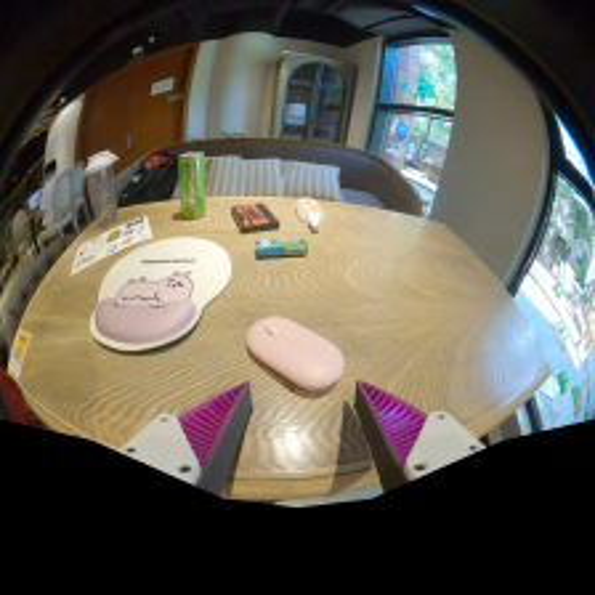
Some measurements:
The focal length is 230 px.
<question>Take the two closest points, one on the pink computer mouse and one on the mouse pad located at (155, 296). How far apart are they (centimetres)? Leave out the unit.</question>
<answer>7</answer>
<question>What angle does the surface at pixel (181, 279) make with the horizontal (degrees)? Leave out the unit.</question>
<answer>1</answer>
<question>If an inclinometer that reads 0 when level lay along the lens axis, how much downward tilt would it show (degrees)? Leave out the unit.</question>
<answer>43</answer>
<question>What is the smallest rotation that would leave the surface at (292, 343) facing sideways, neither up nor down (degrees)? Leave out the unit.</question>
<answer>86</answer>
